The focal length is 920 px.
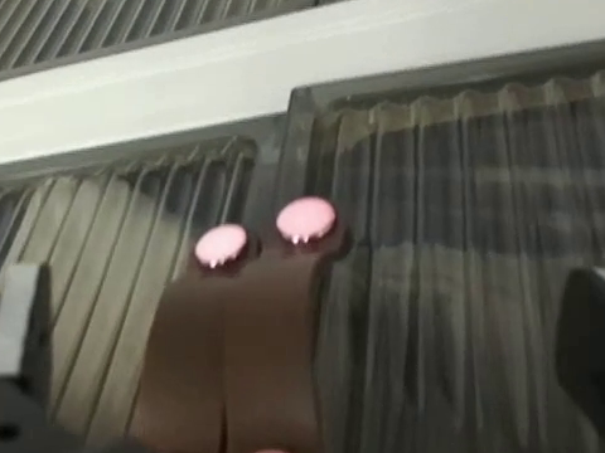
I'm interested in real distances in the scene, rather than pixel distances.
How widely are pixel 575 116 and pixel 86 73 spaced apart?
0.19 metres

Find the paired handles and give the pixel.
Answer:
[271, 334]

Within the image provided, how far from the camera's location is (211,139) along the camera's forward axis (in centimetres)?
30.7

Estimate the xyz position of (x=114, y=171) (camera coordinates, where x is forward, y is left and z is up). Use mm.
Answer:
(319, 66, 19)

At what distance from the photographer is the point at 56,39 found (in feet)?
1.37

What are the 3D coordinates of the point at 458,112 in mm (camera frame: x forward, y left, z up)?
(286, -45, 34)

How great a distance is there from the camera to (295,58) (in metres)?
0.33

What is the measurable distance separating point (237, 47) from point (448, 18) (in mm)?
78

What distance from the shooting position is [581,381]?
0.16 m

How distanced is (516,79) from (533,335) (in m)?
0.09

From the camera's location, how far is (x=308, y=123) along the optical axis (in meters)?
0.29

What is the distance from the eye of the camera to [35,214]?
0.32 metres

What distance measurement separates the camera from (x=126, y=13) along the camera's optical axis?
1.346 ft

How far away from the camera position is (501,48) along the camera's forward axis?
28.7 centimetres

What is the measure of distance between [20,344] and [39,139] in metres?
0.23
